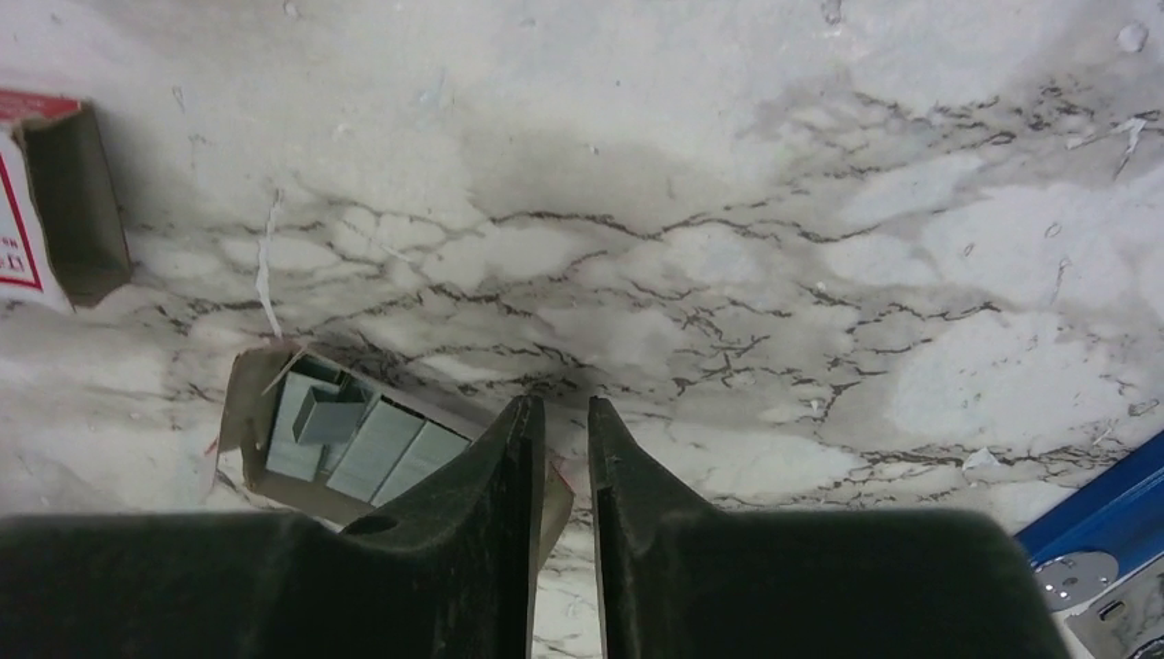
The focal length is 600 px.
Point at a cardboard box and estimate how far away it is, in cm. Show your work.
Pixel: (62, 236)
Edges: (65, 98), (65, 310)
Size in pixels = 310 - 98 = 212 px
True size ≈ 4.0 cm
Depth = focal length × true size / size in pixels = 600 × 4.0 / 212 = 11.3 cm
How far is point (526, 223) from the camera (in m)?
0.130
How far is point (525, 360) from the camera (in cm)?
14.8
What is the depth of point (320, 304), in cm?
13.8
